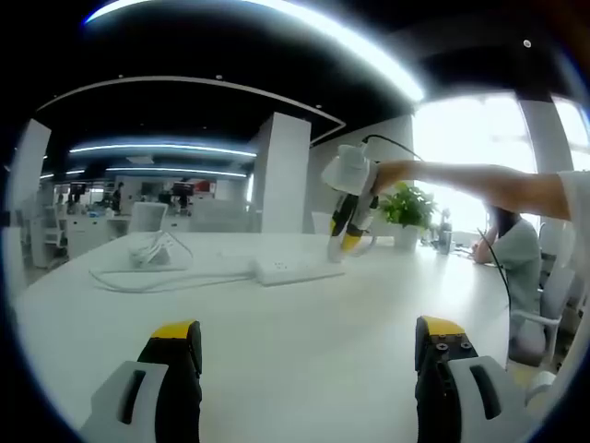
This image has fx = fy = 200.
Relative to the camera, is pixel [173, 328] farther off than the tabletop located at [304, 309]? (Y/N)
Answer:
N
How much further away from here is pixel [146, 179] than pixel [142, 291]? Reply in plain English.
Answer:
The difference in camera distance, pixel [146, 179] minus pixel [142, 291], is 296.9 cm.
Give me the direct distance from the tabletop located at [304, 309] to pixel [146, 179]. Reply in plain English.
Answer:
Measured point to point, the tabletop located at [304, 309] and pixel [146, 179] are 467.7 cm apart.
I'd like the distance from the camera to pixel [445, 119]. Reply in plain English.
Answer:
Pixel [445, 119] sits 156.1 cm from the camera.
Please tell me whether pixel [353, 370] or pixel [323, 299] is farther from the camera. Reply in plain English.
Answer:
Between pixel [353, 370] and pixel [323, 299], the greater distance from the camera belongs to pixel [323, 299].
How far from the camera would you say pixel [357, 279] is? Reply in plain English.
Answer:
Pixel [357, 279] has a depth from the camera of 38.8 cm.
